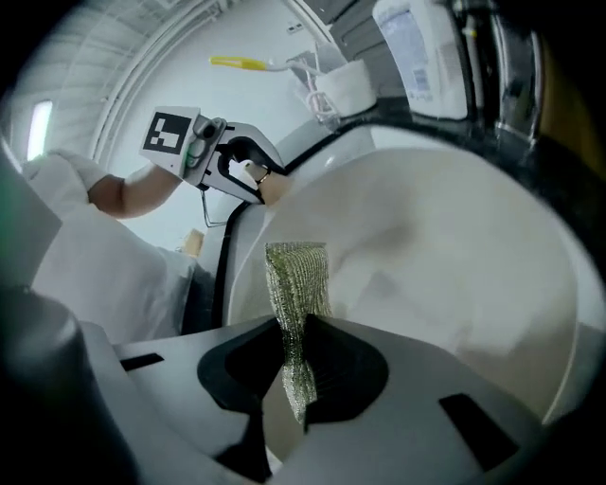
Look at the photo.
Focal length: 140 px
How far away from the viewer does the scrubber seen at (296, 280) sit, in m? 0.101
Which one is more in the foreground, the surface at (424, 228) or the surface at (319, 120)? surface at (424, 228)
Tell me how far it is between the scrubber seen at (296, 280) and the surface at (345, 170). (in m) 0.138
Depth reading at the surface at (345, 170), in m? 0.157
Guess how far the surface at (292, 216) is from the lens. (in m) 0.177
